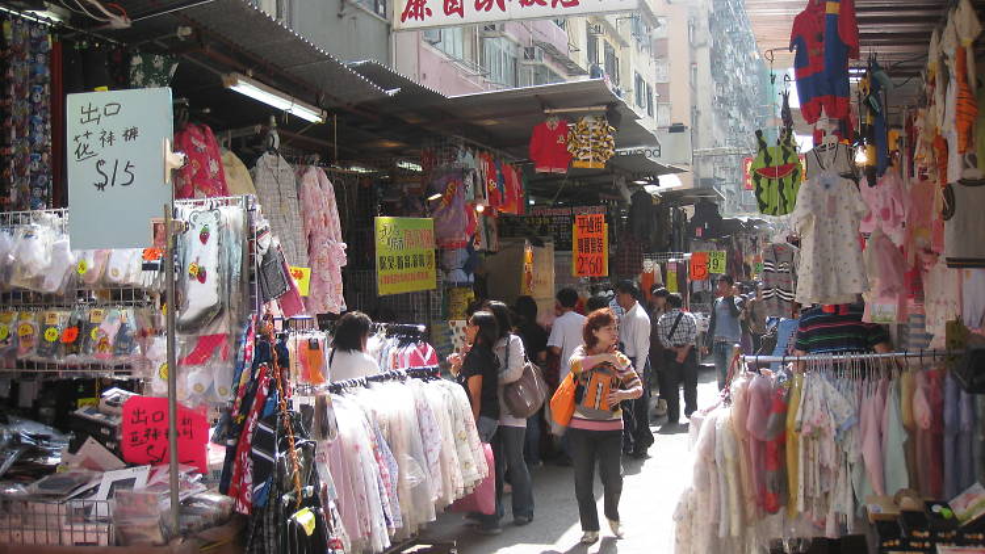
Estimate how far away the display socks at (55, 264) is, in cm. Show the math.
Opposite edges: (67, 237), (50, 293)
True size ≈ 31.7 cm
Size in the image = √((67 - 50)² + (293 - 237)²) = 59 px
Focal length ≈ 950 px
Distance from the camera = focal length × true size / size in the image = 950 × 31.7 / 59 = 510.4 cm
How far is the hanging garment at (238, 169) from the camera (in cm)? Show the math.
Opposite edges: (229, 149), (238, 195)
True size ≈ 35.7 cm
Size in the image = √((238 - 229)² + (195 - 149)²) = 47 px
Distance from the camera = focal length × true size / size in the image = 950 × 35.7 / 47 = 721.6 cm
